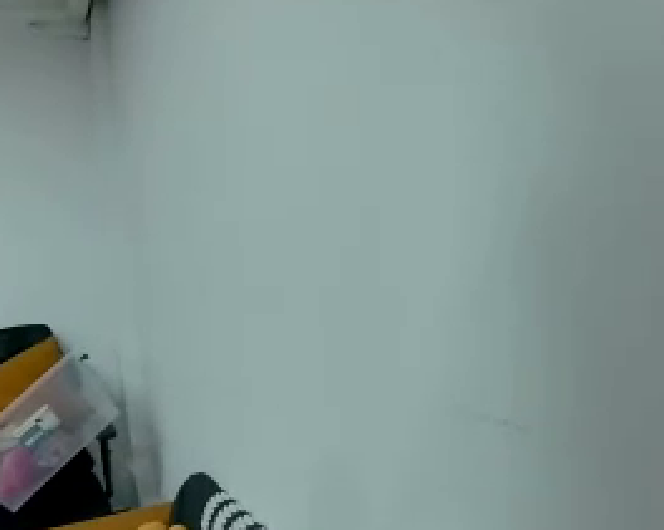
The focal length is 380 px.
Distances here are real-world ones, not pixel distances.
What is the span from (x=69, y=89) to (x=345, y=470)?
2.130 m

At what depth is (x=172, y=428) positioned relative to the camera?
3.929 feet

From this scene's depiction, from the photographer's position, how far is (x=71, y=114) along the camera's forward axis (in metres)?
1.638

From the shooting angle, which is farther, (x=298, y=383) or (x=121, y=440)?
(x=121, y=440)

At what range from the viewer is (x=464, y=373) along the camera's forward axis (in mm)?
433

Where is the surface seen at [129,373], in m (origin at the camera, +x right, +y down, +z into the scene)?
(-0.920, 0.463, 1.515)

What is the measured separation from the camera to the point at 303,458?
629 millimetres

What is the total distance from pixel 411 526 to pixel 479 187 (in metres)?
0.425

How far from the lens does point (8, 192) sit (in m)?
1.375

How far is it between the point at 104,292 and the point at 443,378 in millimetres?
1618

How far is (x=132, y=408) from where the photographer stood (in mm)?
1479

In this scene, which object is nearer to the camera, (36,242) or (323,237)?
(323,237)

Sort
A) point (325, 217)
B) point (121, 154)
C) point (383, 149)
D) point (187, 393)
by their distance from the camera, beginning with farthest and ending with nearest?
1. point (121, 154)
2. point (187, 393)
3. point (325, 217)
4. point (383, 149)

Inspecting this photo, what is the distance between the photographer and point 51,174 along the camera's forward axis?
1518 millimetres

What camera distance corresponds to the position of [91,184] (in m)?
1.627

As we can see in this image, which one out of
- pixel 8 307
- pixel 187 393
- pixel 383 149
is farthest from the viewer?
pixel 8 307

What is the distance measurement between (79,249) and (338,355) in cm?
150.8

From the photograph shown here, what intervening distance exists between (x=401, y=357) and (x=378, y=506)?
0.223 meters

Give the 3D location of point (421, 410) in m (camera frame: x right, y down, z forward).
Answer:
(0.120, 0.175, 0.467)

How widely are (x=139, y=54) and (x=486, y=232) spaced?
5.161 feet

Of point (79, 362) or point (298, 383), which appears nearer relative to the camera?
point (298, 383)

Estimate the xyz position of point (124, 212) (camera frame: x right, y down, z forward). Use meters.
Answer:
(-0.916, -0.293, 1.610)

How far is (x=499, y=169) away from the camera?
1.391 ft
